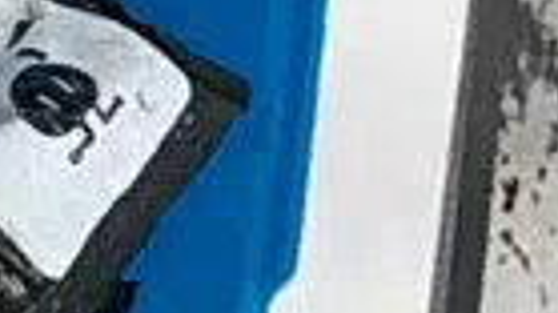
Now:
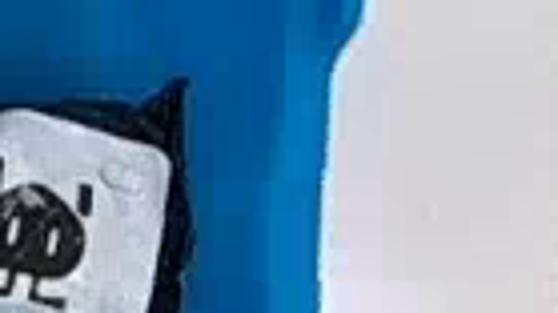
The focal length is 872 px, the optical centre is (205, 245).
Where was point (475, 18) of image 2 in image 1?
[361, 217]
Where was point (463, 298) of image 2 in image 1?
out of view
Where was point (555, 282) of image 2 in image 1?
out of view
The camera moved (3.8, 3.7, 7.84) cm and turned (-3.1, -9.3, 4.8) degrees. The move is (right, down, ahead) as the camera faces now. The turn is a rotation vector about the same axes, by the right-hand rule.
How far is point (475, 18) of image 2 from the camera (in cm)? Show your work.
In image 1: (361, 217)
Lens distortion: small
Corrected for the turn = (361, 217) rotated by (3.1, 9.3, -4.8) degrees = (508, 148)
Shift in y = 148 − 18 = 130 px
Pixels from centre = 148 − 245 = -97 px
Depth = (focal length × move down − pixels from centre × move ahead) / shift = (872 × 3.7 − (-97) × 7.84) / 130 = (3226.4 − (-760.48)) / 130 = 3986.88 / 130 = 30.7 cm
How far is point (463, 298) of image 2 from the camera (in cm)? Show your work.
In image 1: out of view, so can't triangulate
Depth by eye ≈ 31.5 cm
